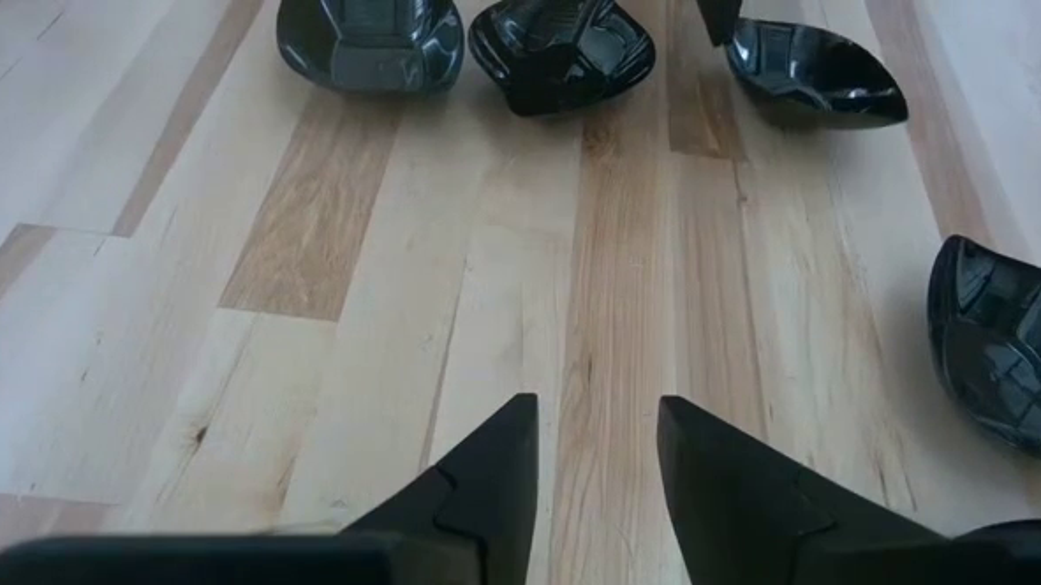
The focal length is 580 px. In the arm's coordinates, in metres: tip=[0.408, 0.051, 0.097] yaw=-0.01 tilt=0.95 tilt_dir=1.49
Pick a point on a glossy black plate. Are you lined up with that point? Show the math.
Glossy black plate: pixel (1015, 319)
Going straight down, the gripper lands at: (547, 538)
Gap right in the image ~ 0.181 m
Gap up in the image ~ 0.079 m
Image right, in the arm's axes = (cos(yaw), sin(yaw)) = (cos(-0.01), sin(-0.01)) = (1.000, -0.010)
Image up, in the arm's axes = (-sin(yaw), cos(yaw)) = (0.010, 1.000)
Move = gap right * image right + gap up * image up = 0.181 * (1.000, -0.010) + 0.079 * (0.010, 1.000) = (0.182, 0.077) m
Goal = tip + move = (0.408, 0.051) + (0.182, 0.077) = (0.590, 0.128) m
Length of the move = sqrt(0.182**2 + 0.077**2) = 0.198 m
Lined up (within 0.02 m)? 0.198 >= 0.02, so no
